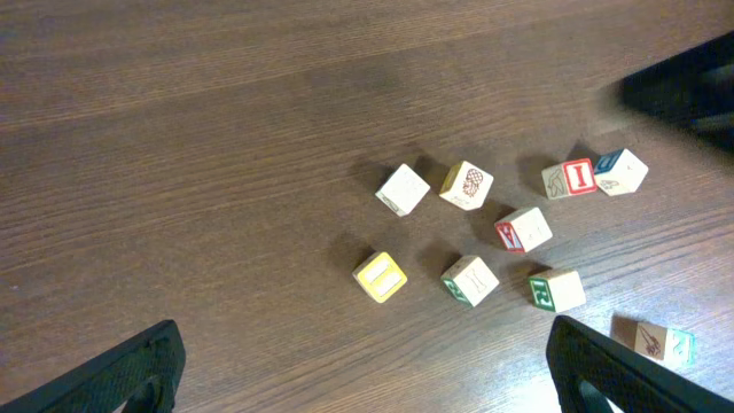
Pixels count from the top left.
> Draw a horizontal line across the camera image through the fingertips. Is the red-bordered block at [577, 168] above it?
Yes.
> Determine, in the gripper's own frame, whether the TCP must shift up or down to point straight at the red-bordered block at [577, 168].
Down.
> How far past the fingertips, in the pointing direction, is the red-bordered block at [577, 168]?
Approx. 245 mm.
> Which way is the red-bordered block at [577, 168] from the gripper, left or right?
Right.
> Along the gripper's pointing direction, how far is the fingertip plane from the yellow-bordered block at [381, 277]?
Approx. 168 mm.
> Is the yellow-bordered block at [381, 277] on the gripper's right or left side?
Right.
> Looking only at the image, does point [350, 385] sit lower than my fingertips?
Yes.
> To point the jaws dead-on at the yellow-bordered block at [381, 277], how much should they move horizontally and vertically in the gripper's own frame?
Right by 10 mm, down by 105 mm.
